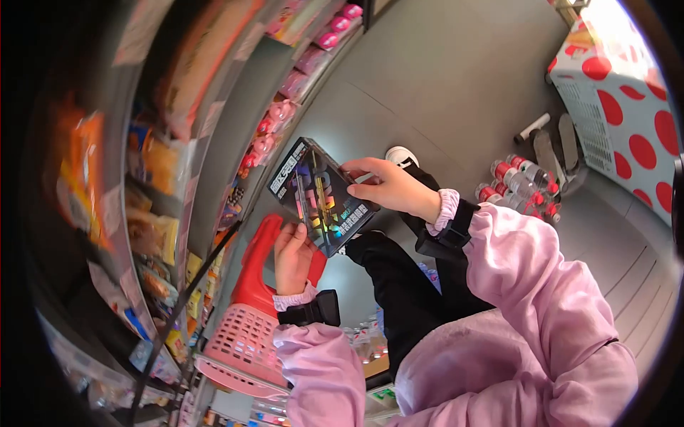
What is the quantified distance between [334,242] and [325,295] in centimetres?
9.2

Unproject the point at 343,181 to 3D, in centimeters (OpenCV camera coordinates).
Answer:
(-1.7, -4.0, 31.0)

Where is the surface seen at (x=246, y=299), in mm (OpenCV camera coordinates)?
(-368, 306, 631)

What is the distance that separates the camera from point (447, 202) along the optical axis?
0.770 ft

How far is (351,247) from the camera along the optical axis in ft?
3.055

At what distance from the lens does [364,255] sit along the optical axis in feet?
2.785

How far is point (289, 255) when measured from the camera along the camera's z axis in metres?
0.328

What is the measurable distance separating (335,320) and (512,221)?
303 millimetres

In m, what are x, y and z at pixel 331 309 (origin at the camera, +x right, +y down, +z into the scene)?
(-0.039, 0.163, 0.330)

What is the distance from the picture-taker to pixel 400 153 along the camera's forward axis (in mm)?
770

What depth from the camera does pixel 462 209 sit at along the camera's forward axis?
0.234 m

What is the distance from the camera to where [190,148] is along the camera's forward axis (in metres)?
0.241

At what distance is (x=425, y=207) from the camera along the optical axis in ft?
0.801

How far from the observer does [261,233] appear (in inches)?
34.66

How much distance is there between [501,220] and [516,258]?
0.160 ft
